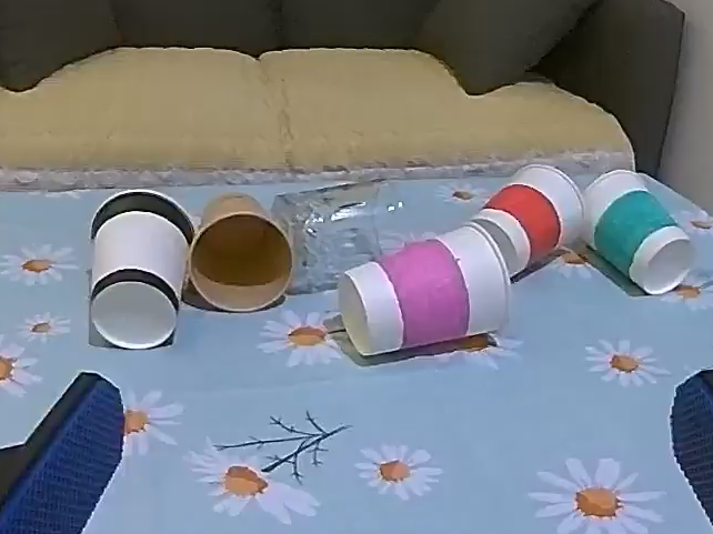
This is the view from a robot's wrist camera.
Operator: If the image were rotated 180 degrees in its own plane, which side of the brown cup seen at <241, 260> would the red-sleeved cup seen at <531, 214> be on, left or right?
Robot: left
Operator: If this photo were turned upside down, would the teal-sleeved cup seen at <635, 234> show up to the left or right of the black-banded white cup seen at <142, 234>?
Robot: left
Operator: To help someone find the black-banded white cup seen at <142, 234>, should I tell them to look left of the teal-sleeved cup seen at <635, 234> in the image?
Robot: yes
